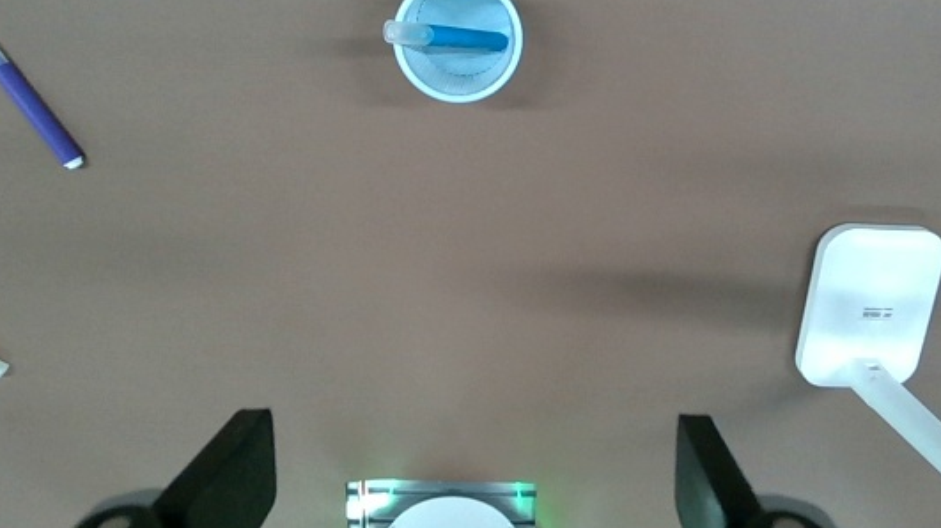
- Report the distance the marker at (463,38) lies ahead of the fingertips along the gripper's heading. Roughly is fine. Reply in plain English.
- Measured along the approach axis, the fingertips are short of the marker at (463,38) by 37 centimetres.
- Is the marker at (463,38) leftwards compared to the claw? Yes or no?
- yes
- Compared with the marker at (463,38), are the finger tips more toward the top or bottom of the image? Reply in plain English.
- The finger tips are nearer the bottom of the image than the marker at (463,38).
